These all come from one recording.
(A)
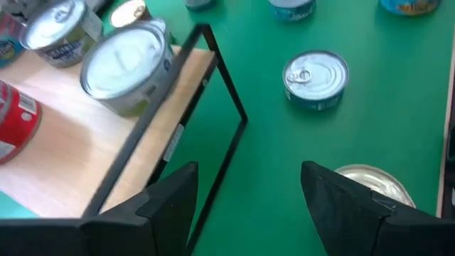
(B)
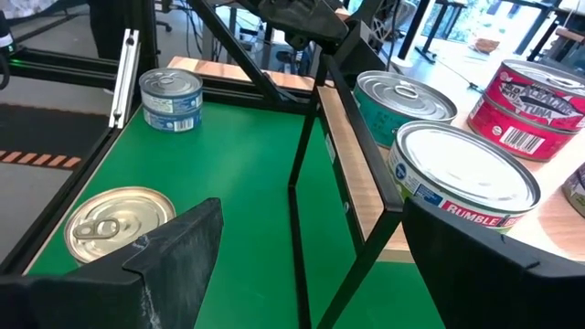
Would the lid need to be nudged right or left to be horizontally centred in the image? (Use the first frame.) left
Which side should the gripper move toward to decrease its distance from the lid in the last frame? left
